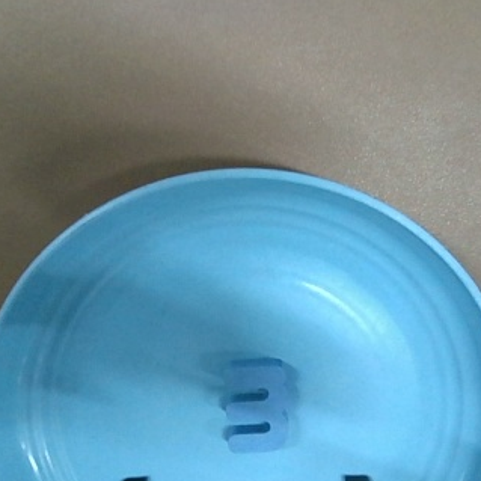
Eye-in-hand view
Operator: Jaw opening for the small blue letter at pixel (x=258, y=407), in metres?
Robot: I'd estimate 0.029 metres.
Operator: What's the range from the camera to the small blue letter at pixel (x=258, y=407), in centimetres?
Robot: Roughly 22.4 centimetres from the viewpoint.
